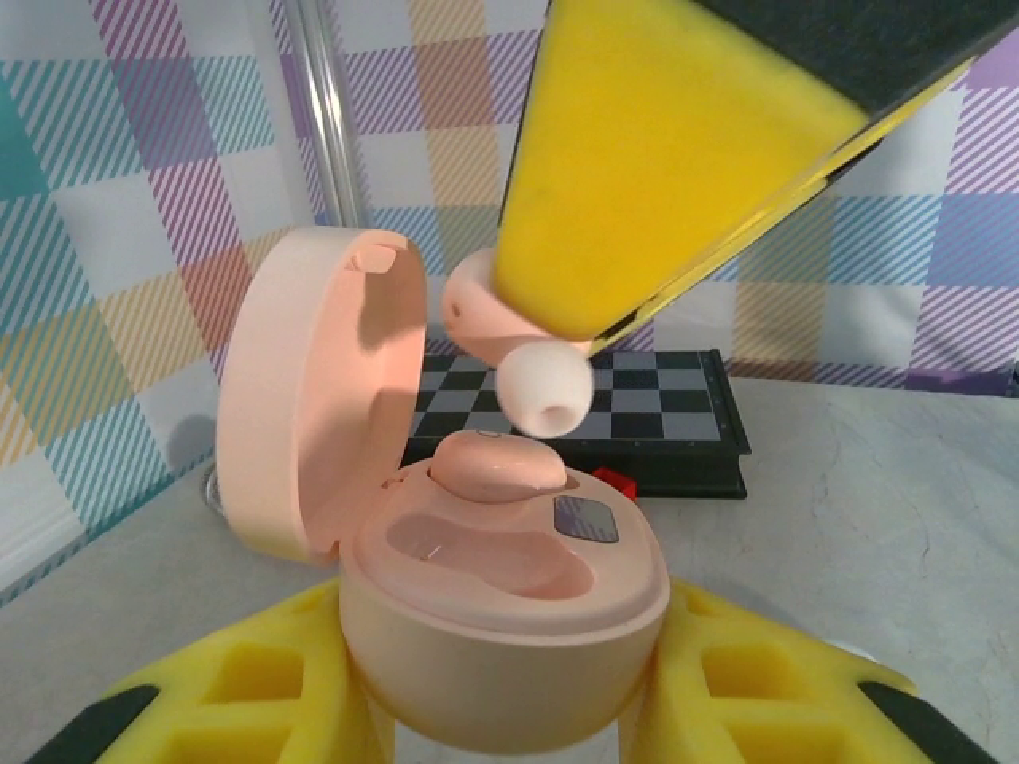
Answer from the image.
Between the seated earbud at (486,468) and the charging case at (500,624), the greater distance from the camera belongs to the seated earbud.
